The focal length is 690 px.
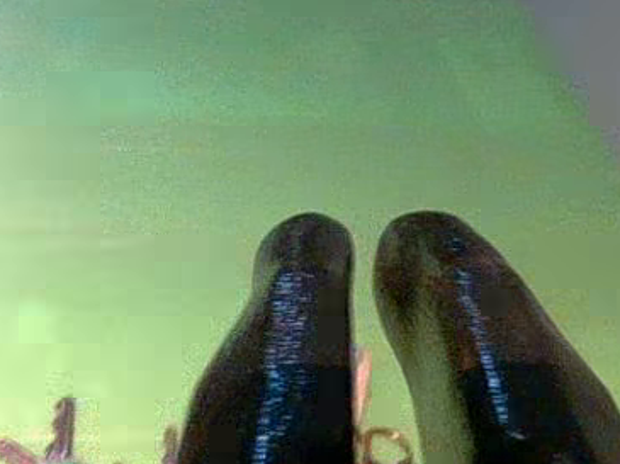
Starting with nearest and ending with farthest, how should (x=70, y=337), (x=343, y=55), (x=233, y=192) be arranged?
(x=70, y=337)
(x=233, y=192)
(x=343, y=55)

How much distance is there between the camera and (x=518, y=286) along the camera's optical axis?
81 mm

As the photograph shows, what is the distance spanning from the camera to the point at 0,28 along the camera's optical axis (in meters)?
0.47

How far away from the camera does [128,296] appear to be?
33.0 cm

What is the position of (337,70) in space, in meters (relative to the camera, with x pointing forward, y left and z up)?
(0.481, -0.020, 0.114)

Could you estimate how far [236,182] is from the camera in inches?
15.44

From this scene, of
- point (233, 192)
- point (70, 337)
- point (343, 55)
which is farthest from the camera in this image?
point (343, 55)

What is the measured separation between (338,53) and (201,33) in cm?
10.1

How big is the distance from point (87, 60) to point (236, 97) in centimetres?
10.5

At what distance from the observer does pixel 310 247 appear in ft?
0.28

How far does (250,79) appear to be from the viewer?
1.517 ft

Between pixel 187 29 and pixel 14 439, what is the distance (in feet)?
1.04

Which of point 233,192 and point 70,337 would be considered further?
point 233,192

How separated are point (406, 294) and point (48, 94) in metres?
0.39

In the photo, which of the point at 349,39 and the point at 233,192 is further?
the point at 349,39

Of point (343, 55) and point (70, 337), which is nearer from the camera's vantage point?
point (70, 337)

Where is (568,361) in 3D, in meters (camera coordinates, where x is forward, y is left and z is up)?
(0.070, -0.026, -0.013)

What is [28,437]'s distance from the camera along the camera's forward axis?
10.95 inches

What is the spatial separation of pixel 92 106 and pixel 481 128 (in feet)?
0.82

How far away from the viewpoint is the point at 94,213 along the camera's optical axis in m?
0.36

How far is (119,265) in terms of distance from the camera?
0.34 metres

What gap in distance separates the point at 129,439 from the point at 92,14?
332mm

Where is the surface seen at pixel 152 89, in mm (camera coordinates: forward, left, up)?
(442, 102, 92)
